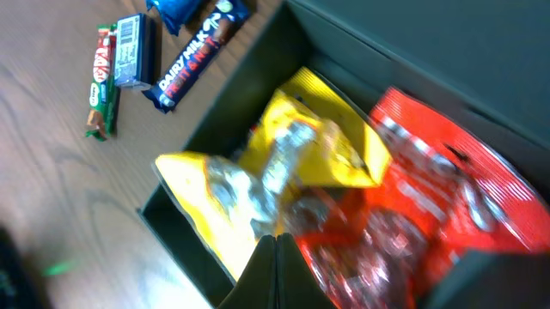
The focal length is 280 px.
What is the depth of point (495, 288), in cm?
15.5
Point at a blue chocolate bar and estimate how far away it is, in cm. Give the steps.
Pixel: (134, 55)
Endpoints: (116, 49), (153, 52)
Apparent span = √((153 − 116)² + (52 − 49)²) = 37 px
Physical span ≈ 4.1 cm
Depth = focal length × physical span / apparent span = 280 × 4.1 / 37 = 31.0 cm
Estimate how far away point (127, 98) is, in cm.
32.9
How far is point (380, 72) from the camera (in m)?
0.166
